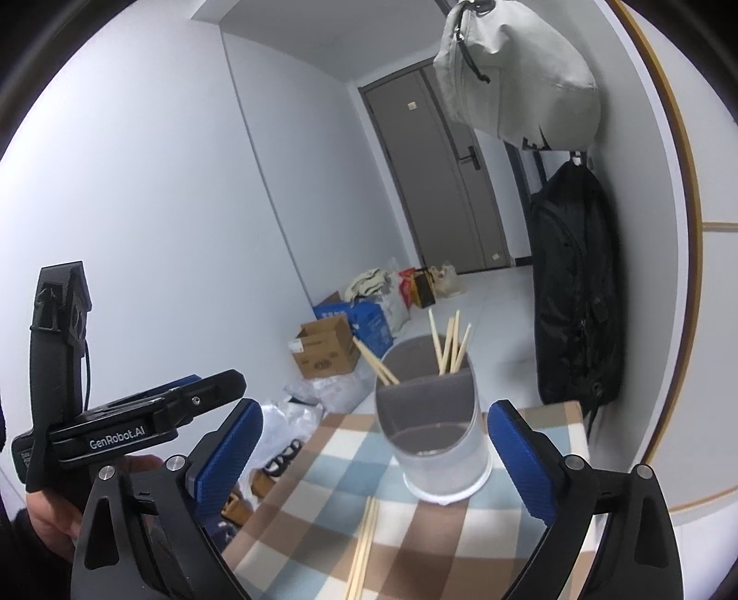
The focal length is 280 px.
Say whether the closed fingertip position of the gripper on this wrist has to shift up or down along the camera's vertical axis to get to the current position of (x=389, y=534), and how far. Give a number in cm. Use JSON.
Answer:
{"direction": "down", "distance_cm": 21.5}

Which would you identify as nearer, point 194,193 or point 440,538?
point 440,538

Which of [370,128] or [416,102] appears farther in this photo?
[370,128]

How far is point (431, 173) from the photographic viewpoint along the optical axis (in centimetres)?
223.5

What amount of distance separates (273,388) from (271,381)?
34mm

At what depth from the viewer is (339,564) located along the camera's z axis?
0.775ft

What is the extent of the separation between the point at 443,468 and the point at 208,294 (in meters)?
1.111

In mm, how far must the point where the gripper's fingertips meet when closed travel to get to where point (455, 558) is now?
240

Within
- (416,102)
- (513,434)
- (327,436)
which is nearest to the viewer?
(513,434)

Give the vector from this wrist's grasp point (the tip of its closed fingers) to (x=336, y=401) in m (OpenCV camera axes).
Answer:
(-0.171, 0.301, 1.025)

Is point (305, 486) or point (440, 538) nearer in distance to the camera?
point (440, 538)

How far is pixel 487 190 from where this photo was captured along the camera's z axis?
2081 mm

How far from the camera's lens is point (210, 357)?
1000 millimetres

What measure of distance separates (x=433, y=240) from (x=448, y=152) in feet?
2.745

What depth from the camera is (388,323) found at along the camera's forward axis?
168.1 centimetres

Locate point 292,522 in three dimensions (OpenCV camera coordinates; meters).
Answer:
(-0.118, 0.279, 0.309)

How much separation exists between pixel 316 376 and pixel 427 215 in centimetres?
183.6

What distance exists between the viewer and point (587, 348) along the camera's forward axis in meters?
0.349

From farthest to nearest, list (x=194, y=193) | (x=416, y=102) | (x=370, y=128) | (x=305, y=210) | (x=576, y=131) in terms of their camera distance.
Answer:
(x=370, y=128), (x=416, y=102), (x=305, y=210), (x=194, y=193), (x=576, y=131)

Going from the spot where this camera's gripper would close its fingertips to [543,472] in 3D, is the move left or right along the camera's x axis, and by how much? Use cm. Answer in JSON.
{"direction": "right", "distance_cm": 4.9}

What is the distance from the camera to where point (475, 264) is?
2.465 meters

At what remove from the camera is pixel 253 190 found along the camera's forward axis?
1229 mm

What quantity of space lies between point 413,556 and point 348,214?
6.482 feet

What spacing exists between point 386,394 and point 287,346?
113.8 cm

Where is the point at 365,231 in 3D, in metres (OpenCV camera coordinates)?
(-0.089, -0.674, 2.076)

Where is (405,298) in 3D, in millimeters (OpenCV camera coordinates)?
(207, -160, 2066)

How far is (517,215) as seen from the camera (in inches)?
81.01
